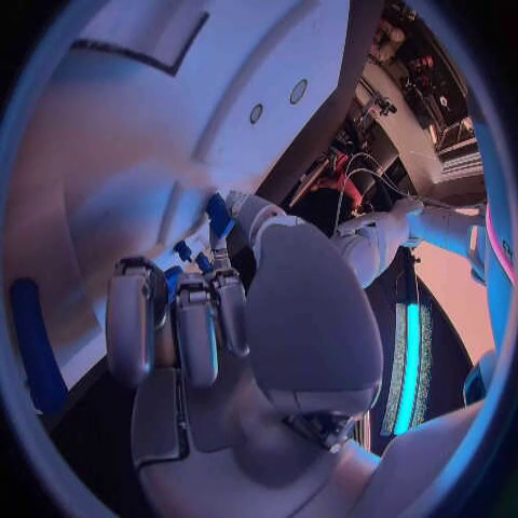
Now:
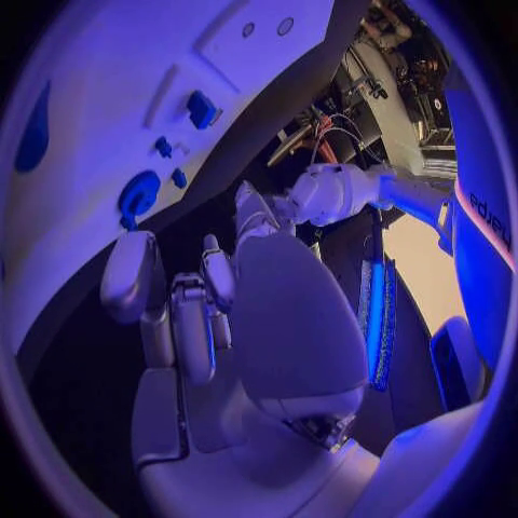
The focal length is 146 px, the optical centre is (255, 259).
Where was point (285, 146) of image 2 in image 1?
[305, 185]
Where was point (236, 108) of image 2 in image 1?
[255, 185]
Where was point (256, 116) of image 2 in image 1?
[276, 179]
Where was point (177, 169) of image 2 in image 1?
[199, 254]
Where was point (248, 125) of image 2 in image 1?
[269, 190]
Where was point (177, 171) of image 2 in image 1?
[199, 255]
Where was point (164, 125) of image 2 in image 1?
[180, 237]
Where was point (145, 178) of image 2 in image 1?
[168, 278]
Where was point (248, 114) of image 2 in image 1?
[268, 182]
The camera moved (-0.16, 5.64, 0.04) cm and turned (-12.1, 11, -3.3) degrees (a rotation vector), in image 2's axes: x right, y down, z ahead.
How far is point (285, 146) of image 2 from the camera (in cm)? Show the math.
In image 1: (305, 185)
Lens distortion: too large to triangulate
Depth by eye ≈ 144.2 cm
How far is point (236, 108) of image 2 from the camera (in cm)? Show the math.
In image 1: (255, 185)
Lens distortion: too large to triangulate
Depth by eye ≈ 17.5 cm
